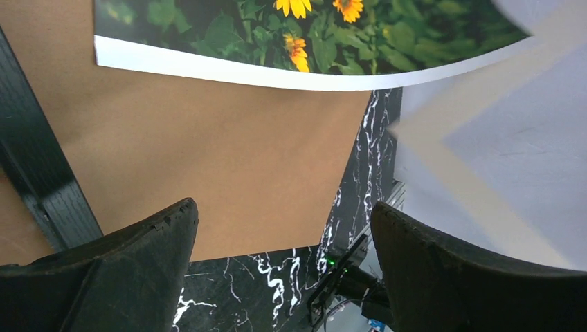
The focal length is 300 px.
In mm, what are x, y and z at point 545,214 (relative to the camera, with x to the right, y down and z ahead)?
(483, 86, 553)

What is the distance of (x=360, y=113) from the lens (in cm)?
44.1

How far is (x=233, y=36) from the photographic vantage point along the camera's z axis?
0.234 m

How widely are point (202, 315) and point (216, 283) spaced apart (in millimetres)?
37

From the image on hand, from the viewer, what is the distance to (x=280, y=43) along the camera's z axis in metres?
0.275

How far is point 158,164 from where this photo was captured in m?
0.218

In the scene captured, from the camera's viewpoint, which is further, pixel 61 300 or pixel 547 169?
pixel 547 169

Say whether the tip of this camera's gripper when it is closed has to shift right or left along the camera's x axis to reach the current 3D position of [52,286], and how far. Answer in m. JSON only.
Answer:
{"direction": "left", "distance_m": 0.043}

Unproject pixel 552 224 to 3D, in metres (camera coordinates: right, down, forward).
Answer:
(0.496, 0.104, 0.554)

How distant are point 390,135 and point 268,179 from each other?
0.337 meters

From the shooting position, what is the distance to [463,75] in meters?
0.522

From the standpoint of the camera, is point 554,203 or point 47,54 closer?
point 47,54

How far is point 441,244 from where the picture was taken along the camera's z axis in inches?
3.47

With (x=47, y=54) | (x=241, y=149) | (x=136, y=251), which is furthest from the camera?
(x=241, y=149)

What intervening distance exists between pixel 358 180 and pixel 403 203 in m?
0.306

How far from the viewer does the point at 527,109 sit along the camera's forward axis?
489mm

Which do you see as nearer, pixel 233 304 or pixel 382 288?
pixel 233 304

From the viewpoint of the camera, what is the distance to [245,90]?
26.0cm

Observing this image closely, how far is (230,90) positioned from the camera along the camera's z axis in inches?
9.74

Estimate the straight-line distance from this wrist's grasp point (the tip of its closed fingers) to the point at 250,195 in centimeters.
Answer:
16.2

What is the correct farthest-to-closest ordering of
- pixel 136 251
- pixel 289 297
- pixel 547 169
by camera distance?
pixel 547 169 → pixel 289 297 → pixel 136 251

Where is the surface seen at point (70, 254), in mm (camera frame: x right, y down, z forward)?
(-58, 23, 79)

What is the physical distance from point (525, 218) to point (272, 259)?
52.5 centimetres

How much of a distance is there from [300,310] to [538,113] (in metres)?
0.506

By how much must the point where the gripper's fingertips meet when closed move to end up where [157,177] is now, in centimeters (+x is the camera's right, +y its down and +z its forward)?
(-9.4, -1.1, 7.1)

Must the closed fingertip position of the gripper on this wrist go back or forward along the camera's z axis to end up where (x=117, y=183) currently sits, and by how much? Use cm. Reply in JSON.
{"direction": "forward", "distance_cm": 4.9}

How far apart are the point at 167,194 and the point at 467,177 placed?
60.2 cm
